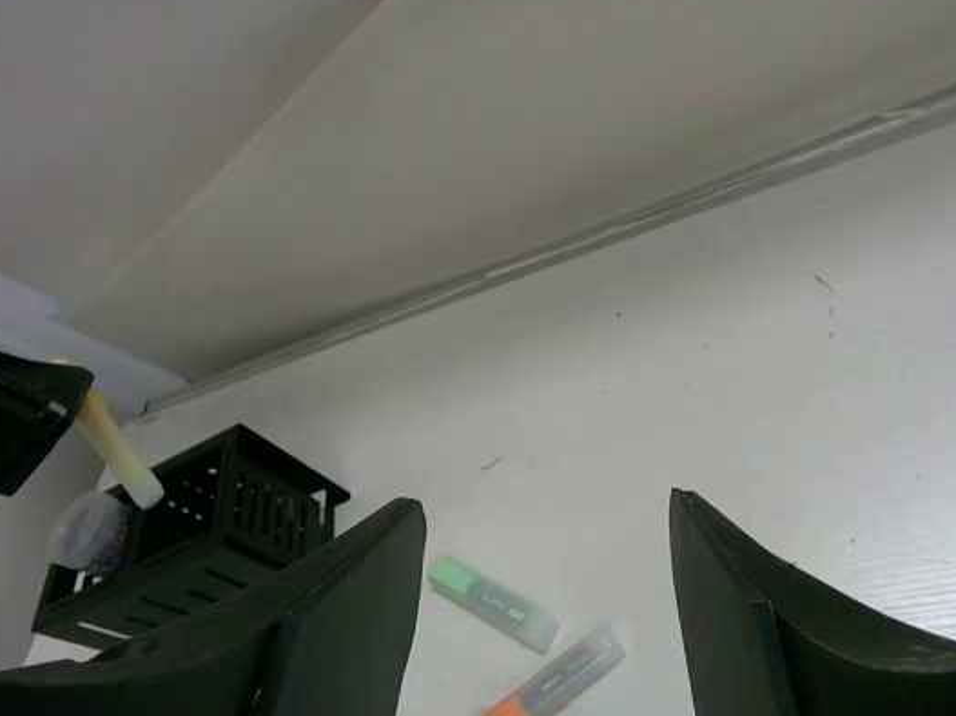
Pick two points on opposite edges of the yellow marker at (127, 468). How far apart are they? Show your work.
Real span ≈ 8.1 cm
Edge pixels: (83, 400), (152, 506)
Span in the image = √((152 - 83)² + (506 - 400)²) = 126 px
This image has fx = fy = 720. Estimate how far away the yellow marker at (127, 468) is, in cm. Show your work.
Distance from the camera = focal length × real span / span in the image = 720 × 8.1 / 126 = 46.3 cm
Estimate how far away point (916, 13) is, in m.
0.529
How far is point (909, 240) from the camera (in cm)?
51.3
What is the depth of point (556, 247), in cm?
69.6
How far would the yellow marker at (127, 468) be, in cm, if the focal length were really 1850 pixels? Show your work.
Distance from the camera = focal length × real span / span in the image = 1850 × 8.1 / 126 = 118.9 cm
